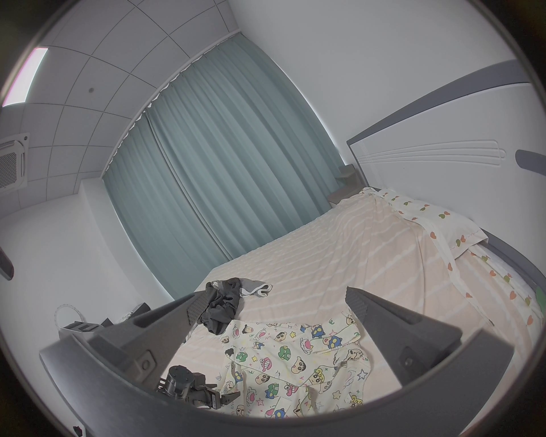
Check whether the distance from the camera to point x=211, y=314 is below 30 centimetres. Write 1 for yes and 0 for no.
0
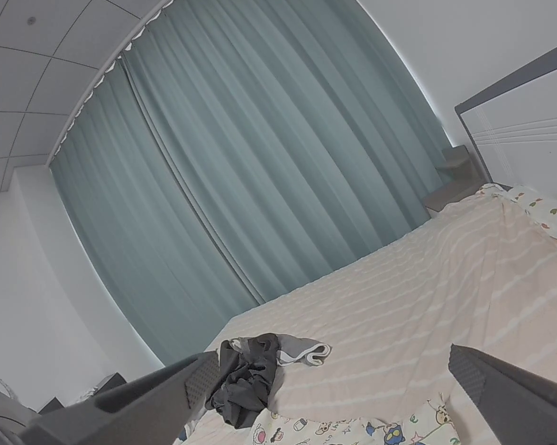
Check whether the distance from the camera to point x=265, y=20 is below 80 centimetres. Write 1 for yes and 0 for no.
0
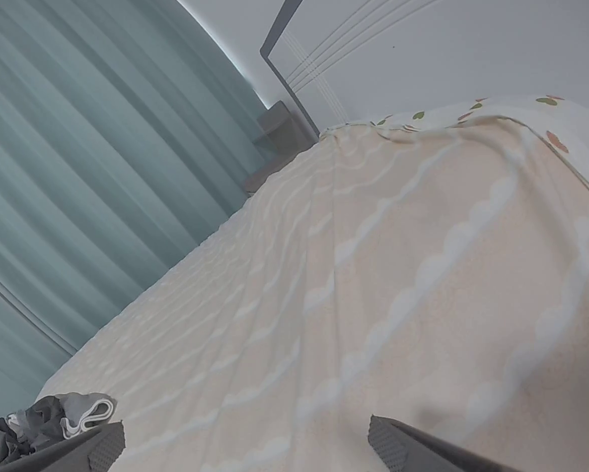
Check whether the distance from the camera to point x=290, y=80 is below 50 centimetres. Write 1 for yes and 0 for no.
0
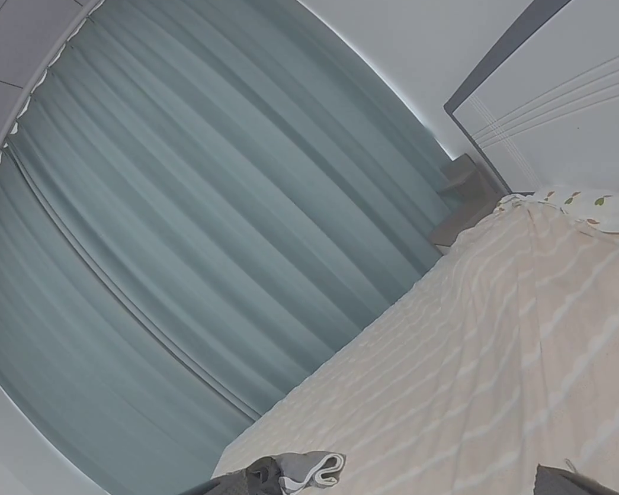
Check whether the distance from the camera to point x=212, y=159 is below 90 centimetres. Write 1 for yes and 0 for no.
0
